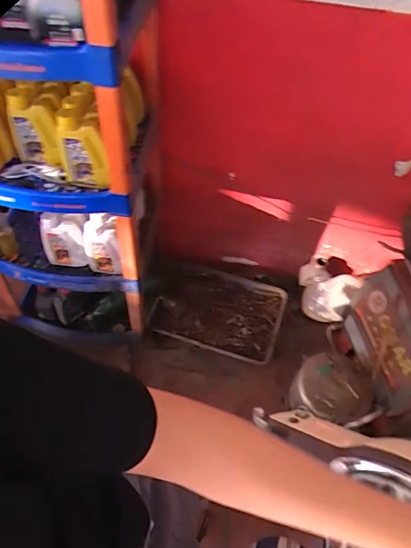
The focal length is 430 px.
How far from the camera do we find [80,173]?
3.806 ft

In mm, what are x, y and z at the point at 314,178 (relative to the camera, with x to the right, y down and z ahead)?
(450, -396, 1765)

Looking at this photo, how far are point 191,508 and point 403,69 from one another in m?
1.346

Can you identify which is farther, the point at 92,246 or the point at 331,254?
the point at 331,254

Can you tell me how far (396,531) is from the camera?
376mm

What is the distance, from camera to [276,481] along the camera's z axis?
418 millimetres

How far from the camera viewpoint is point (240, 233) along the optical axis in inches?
72.83

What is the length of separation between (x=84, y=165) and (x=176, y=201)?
86.9cm

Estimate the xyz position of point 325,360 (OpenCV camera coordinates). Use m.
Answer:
(0.346, 0.250, 1.234)

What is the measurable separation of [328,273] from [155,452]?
4.685 ft

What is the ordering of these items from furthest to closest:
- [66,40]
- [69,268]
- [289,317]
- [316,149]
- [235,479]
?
[289,317]
[316,149]
[69,268]
[66,40]
[235,479]

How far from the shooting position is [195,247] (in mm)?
2045

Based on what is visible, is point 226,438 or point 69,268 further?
point 69,268

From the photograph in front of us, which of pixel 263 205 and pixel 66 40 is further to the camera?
pixel 263 205

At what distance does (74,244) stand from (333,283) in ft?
3.098

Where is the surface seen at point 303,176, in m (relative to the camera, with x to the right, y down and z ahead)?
(0.413, -0.413, 1.798)

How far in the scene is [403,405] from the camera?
1.162m

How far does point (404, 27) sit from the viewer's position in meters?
1.070

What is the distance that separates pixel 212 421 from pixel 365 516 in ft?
0.539

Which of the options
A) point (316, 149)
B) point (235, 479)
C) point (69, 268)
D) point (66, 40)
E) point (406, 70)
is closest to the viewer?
point (235, 479)

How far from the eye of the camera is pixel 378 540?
1.233 feet

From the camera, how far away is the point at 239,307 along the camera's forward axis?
1798mm

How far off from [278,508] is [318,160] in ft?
4.846
